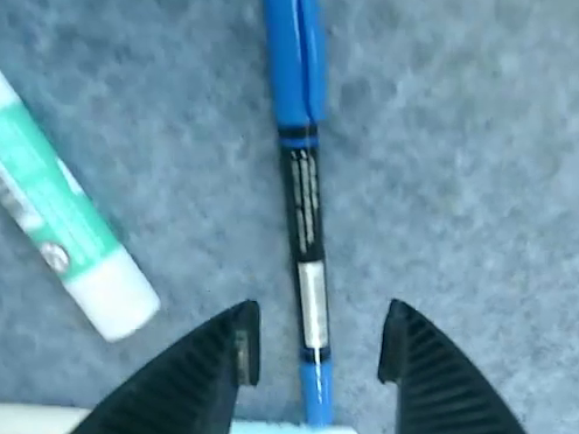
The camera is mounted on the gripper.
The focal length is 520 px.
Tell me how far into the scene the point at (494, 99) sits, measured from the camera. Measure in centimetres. 14.8
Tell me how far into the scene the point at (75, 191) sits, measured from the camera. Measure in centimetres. 14.7
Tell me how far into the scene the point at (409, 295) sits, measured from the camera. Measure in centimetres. 16.6
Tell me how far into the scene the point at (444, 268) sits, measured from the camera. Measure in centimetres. 16.3
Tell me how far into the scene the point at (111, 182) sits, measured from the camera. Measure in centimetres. 15.7
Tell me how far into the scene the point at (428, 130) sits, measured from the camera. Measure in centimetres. 15.1
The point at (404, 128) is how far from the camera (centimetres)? 15.1
